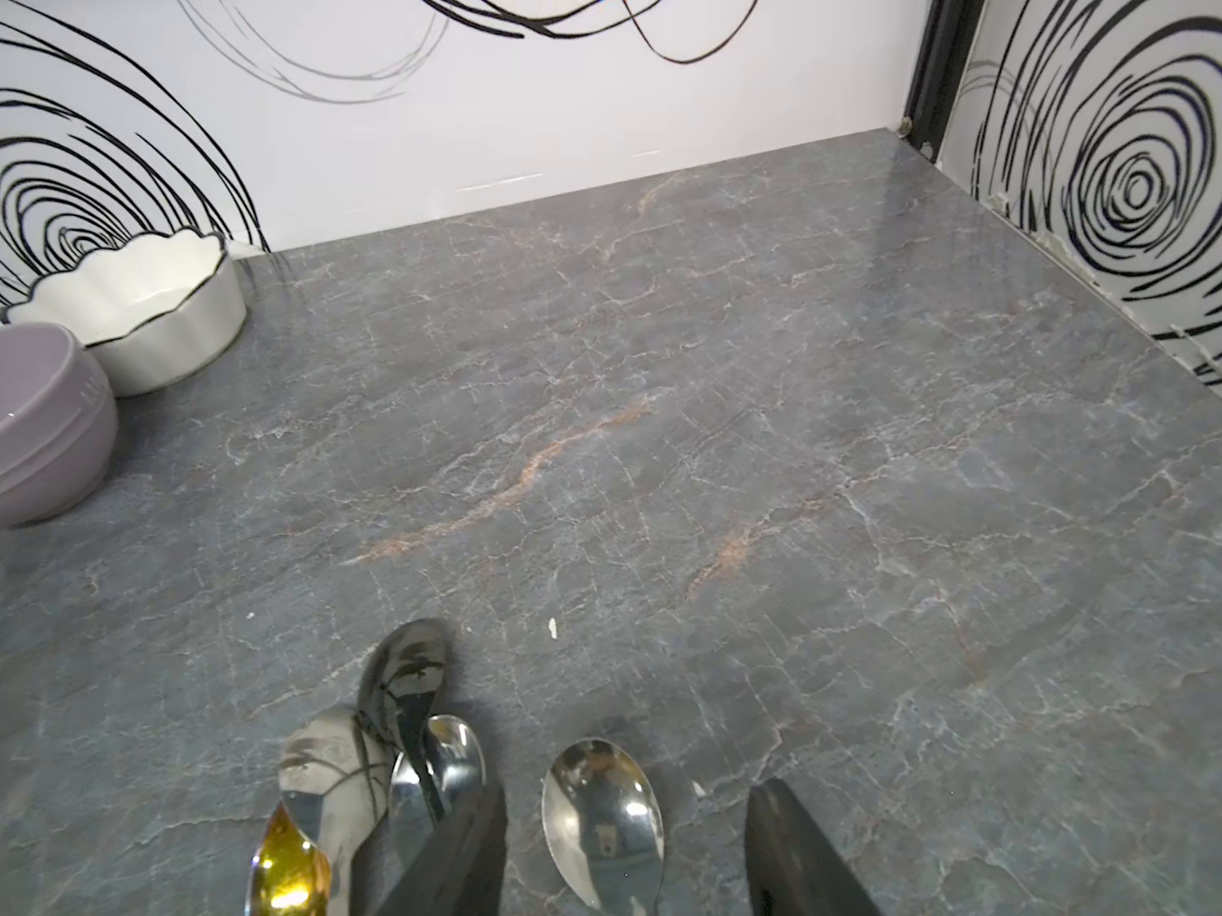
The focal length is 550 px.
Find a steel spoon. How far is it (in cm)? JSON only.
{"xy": [602, 821], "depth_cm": 17.8}
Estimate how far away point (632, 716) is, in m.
0.211
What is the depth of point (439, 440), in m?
0.314
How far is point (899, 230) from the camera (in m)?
0.390
